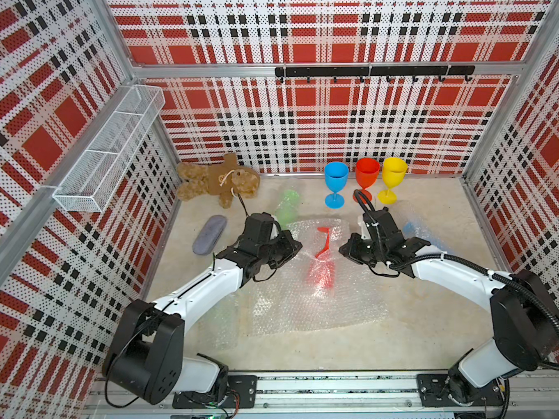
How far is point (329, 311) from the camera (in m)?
0.87
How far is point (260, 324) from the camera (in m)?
0.83
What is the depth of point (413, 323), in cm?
86.3
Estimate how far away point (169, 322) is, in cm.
43.1
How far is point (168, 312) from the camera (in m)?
0.45
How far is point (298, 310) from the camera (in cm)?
85.5
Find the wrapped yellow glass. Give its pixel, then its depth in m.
(392, 177), 1.053 m
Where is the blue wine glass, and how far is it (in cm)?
(334, 200), 114.6 cm
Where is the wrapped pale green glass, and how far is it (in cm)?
(223, 320), 78.7 cm
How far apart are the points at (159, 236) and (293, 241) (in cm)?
58.5
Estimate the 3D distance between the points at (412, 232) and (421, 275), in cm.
37.6
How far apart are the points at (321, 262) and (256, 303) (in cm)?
21.9
